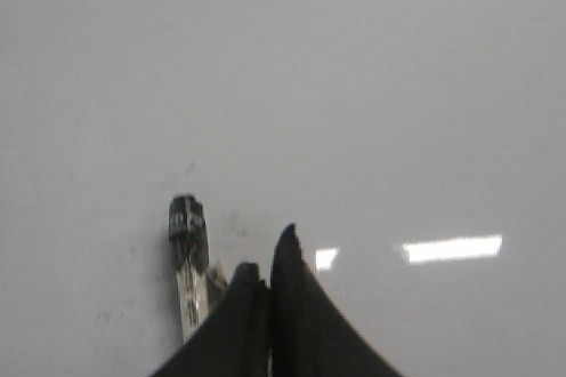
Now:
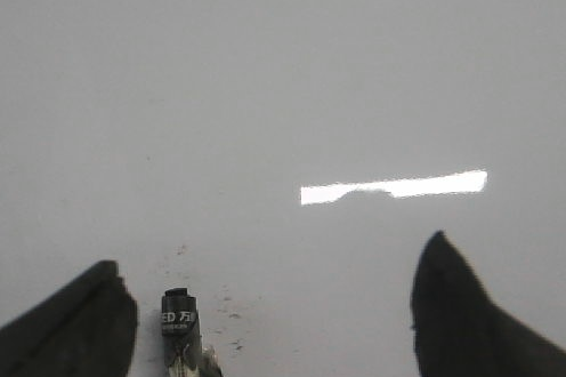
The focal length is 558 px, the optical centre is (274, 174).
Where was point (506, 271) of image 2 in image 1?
[515, 189]
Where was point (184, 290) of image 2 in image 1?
[191, 197]
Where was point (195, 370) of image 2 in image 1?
[202, 275]
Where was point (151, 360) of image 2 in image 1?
[158, 277]
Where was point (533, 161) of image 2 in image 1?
[535, 84]
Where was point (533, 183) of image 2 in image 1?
[537, 105]
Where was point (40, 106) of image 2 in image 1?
[57, 38]
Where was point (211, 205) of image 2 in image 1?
[219, 127]
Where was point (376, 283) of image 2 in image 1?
[383, 202]
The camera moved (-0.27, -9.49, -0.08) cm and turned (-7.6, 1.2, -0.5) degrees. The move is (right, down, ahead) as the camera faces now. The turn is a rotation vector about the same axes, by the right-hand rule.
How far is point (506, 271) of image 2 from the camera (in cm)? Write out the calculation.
Same point in image 1: (515, 189)
Lens distortion: small
Without the rotation = (515, 189) rotated by (7.6, -1.2, 0.5) degrees = (503, 117)
Disparity in y = 117 - 271 = -154 px
Pixels from centre = 117 - 174 = -57 px
Depth = (focal length · move down - pixels from centre · move ahead) / disparity = (558 · (-9.49) - (-57) · (-0.08)) / (-154) = (-5295.42 - 4.56) / (-154) = -5299.98 / (-154) = 34.4 cm
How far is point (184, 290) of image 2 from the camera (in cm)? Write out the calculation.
Same point in image 1: (191, 197)
Lens distortion: small
Without the rotation = (191, 197) rotated by (7.6, -1.2, 0.5) degrees = (179, 122)
Disparity in y = 122 - 290 = -168 px
Pixels from centre = 122 - 174 = -52 px
Depth = (focal length · move down - pixels from centre · move ahead) / disparity = (558 · (-9.49) - (-52) · (-0.08)) / (-168) = (-5295.42 - 4.16) / (-168) = -5299.58 / (-168) = 31.5 cm
